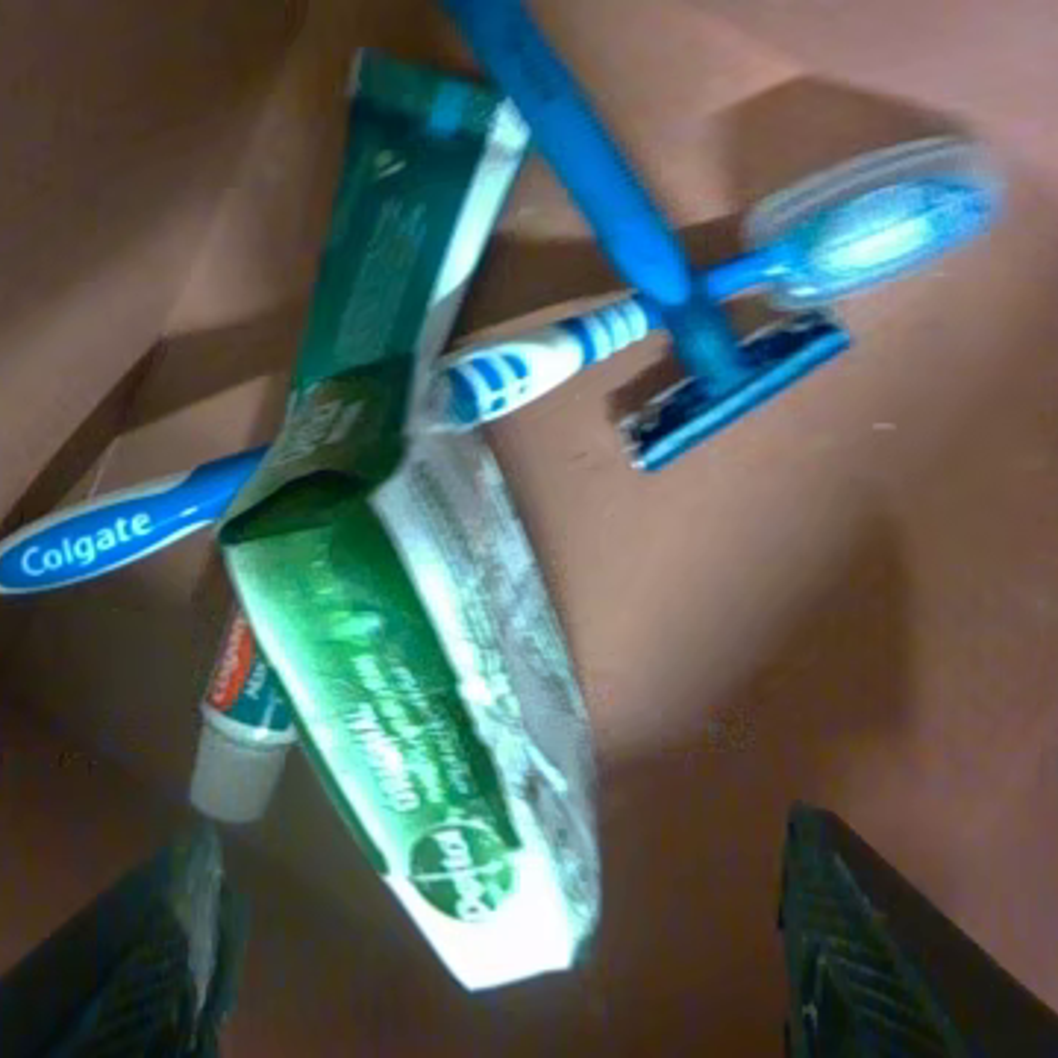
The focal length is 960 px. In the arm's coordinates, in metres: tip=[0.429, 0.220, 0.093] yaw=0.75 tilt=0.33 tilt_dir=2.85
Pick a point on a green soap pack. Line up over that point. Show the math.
Green soap pack: at (371, 533)
Where the gripper would land: (505, 758)
Error right in the image ≈ -0.016 m
Error up in the image ≈ 0.030 m
Image right, in the arm's axes = (cos(yaw), sin(yaw)) = (cos(0.75), sin(0.75)) = (0.732, 0.682)
Image up, in the arm's axes = (-sin(yaw), cos(yaw)) = (-0.682, 0.732)
Move = error right · image right + error up · image up = -0.016 · (0.732, 0.682) + 0.030 · (-0.682, 0.732) = (-0.032, 0.011) m
Target = tip + move = (0.429, 0.220) + (-0.032, 0.011) = (0.397, 0.231) m
Length of the move = √((-0.032)² + 0.011²) = 0.034 m
Lined up before moving (within 0.02 m)? 0.034 ≥ 0.02, so no
